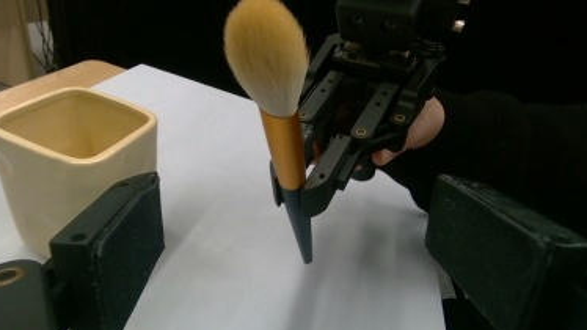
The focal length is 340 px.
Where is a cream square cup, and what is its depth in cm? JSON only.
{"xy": [72, 142], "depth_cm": 27.4}
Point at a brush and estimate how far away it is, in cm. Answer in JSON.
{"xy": [266, 51], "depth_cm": 9.2}
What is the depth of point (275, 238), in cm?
33.4
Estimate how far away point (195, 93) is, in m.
0.536
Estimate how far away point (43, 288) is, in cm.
6.0
